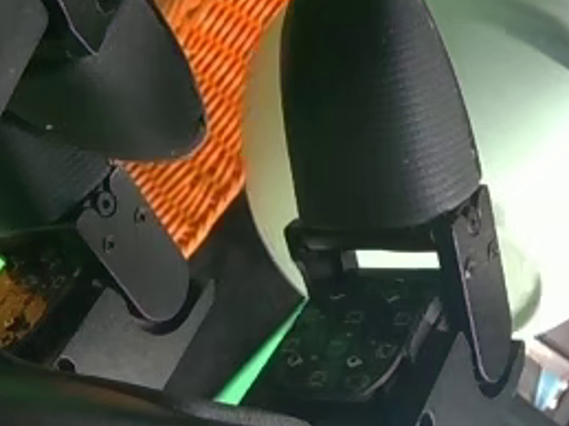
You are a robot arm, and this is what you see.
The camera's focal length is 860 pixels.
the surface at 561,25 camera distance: 33.6 cm.
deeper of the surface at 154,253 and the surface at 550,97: The surface at 550,97.
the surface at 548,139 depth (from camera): 33.1 cm.
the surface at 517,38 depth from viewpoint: 33.2 cm.
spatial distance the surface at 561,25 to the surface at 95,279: 27.1 cm.
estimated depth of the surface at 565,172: 33.6 cm.
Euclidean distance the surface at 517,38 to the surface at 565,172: 5.7 cm.
